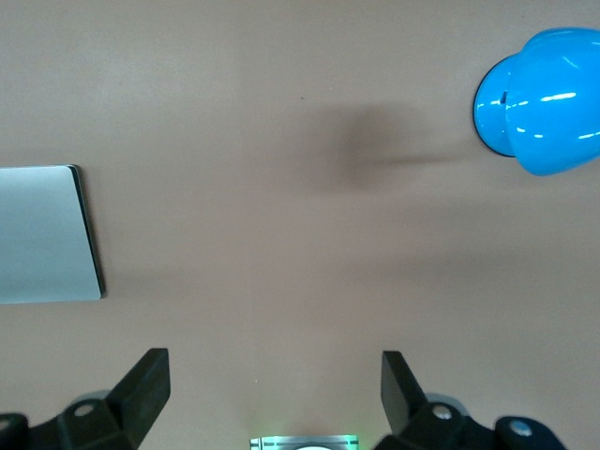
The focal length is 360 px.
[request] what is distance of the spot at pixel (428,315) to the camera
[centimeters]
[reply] ~59.1 centimeters
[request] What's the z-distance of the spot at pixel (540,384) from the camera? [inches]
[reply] ~24.8 inches
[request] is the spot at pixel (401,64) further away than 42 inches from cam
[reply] no
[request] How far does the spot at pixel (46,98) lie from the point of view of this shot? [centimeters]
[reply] ~49.6 centimeters
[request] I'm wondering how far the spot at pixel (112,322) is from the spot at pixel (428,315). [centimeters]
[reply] ~51.5 centimeters
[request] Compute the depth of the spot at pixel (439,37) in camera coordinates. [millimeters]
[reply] ~484 millimeters
